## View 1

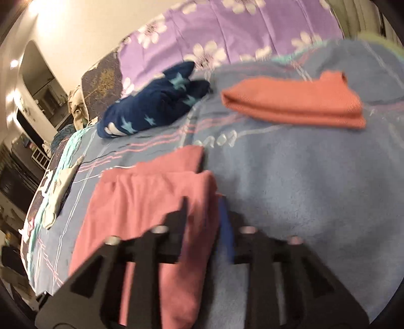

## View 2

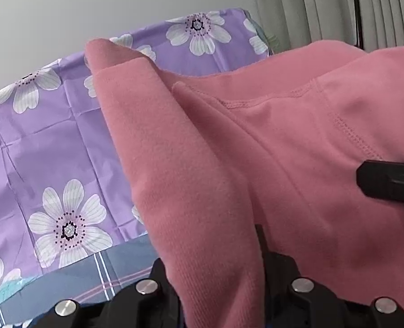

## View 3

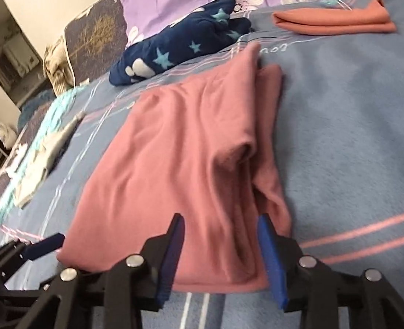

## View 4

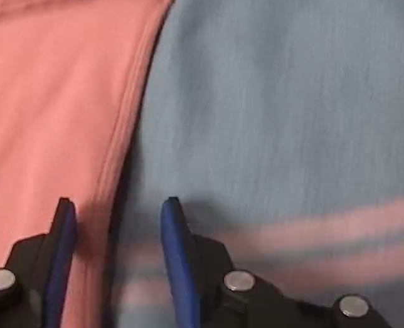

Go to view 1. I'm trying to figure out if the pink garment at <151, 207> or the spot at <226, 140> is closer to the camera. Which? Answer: The pink garment at <151, 207>.
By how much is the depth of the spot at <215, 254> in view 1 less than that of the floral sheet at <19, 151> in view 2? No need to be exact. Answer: 0.56 m.
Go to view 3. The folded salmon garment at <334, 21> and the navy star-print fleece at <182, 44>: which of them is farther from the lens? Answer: The navy star-print fleece.
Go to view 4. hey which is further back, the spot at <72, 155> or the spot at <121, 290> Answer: The spot at <72, 155>.
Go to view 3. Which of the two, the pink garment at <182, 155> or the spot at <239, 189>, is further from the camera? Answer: The pink garment at <182, 155>.
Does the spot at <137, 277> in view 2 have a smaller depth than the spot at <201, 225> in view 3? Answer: Nope.
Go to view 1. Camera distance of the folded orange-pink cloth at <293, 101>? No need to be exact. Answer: 0.15 m.
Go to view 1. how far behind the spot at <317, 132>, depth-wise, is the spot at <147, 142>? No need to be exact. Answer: 0.15 m.
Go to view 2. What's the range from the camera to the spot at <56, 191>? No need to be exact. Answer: 0.69 m.
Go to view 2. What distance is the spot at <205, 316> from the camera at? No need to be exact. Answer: 0.07 m.
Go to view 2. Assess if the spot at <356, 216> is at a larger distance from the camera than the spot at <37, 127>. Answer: Nope.
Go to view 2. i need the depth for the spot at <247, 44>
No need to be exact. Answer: 0.95 m.
